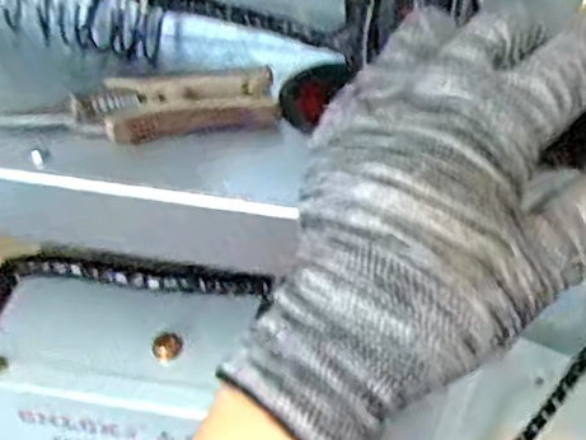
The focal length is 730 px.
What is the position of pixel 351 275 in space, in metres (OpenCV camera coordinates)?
(0.016, 0.015, 0.199)

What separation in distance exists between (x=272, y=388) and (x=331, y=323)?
23mm

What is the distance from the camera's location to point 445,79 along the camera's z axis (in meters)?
0.204

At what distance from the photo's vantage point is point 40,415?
1.738ft

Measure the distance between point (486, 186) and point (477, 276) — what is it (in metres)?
0.023

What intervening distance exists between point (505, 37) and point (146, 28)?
0.311 m

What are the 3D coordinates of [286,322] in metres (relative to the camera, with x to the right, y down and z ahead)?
(-0.002, 0.029, 0.206)

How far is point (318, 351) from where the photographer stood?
7.68 inches

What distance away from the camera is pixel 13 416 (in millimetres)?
537

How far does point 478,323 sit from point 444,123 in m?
0.053

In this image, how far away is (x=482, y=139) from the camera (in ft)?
0.616

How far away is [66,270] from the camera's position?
570 millimetres

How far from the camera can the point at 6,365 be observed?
0.518m

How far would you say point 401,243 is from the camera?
0.190m

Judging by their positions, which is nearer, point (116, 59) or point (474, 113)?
point (474, 113)

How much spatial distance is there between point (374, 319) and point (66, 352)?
1.315ft

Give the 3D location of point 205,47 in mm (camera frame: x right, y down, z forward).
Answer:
(-59, -116, 493)

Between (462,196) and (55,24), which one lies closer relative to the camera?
(462,196)

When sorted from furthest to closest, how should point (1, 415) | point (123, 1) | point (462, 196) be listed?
1. point (1, 415)
2. point (123, 1)
3. point (462, 196)

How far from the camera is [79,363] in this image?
0.536 meters

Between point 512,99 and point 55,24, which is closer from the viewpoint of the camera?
point 512,99

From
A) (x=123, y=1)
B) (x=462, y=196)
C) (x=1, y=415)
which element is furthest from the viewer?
(x=1, y=415)

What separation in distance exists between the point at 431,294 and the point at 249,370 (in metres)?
0.054
